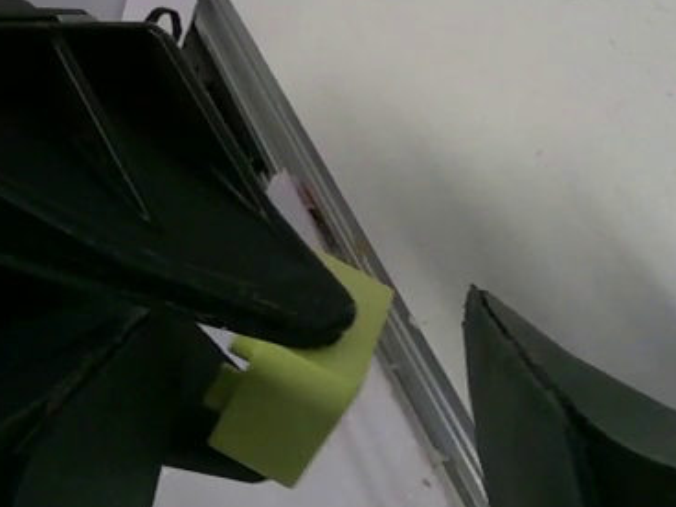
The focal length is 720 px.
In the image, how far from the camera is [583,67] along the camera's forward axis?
329 millimetres

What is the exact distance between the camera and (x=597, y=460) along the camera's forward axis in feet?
0.23

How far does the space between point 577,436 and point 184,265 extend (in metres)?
0.07

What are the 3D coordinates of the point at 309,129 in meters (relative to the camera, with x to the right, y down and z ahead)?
(-0.021, -0.093, 0.535)

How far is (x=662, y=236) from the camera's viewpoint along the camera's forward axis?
29.8cm

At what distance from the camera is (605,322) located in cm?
32.3

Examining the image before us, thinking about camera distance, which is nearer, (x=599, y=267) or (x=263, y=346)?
(x=263, y=346)

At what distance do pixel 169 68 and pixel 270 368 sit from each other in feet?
0.23

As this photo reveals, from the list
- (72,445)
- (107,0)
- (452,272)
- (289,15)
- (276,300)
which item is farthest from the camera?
(107,0)

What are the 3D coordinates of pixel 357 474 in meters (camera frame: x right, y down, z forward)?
(0.013, 0.147, 0.485)

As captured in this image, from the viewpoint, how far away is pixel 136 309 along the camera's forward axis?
0.13 meters

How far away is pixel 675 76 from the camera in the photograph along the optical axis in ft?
0.95

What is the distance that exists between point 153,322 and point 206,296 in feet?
0.04

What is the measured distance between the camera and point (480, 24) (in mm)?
383

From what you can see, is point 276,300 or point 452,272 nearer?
point 276,300

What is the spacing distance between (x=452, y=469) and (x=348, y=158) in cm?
21.3

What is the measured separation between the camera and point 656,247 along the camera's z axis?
0.30 metres

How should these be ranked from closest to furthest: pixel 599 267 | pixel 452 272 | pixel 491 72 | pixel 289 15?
pixel 599 267 → pixel 491 72 → pixel 452 272 → pixel 289 15

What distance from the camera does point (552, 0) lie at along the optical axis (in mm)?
342

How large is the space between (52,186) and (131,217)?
1.5 cm

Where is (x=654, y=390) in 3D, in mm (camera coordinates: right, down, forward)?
(135, 58, 304)

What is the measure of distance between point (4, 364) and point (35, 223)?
4.3 cm

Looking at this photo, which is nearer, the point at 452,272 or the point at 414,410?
the point at 452,272
